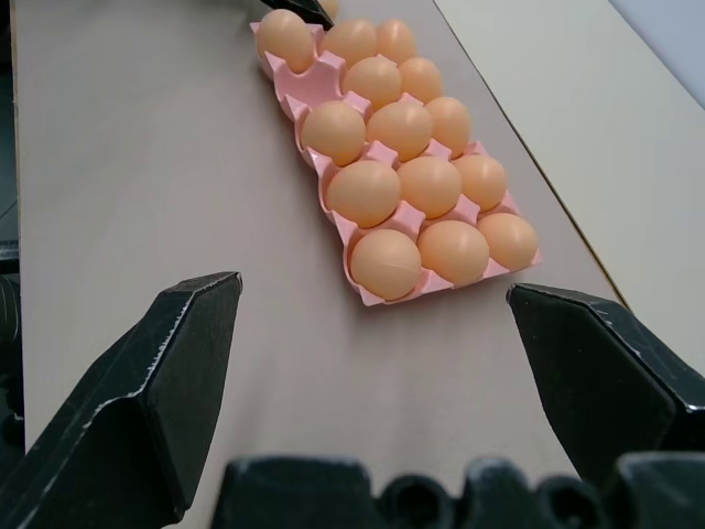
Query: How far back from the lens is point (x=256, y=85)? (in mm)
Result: Along the camera's viewing axis, point (x=256, y=85) is 322mm out.
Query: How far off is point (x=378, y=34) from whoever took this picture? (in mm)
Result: The estimated depth of point (x=378, y=34) from the camera is 340mm.
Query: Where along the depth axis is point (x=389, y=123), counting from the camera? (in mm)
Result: The photo places point (x=389, y=123) at a depth of 281mm.
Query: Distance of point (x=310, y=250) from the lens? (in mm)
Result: Point (x=310, y=250) has a depth from the camera of 260mm.
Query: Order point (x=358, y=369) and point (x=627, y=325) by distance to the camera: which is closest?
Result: When point (x=358, y=369) and point (x=627, y=325) are compared by distance to the camera, the closer is point (x=627, y=325).
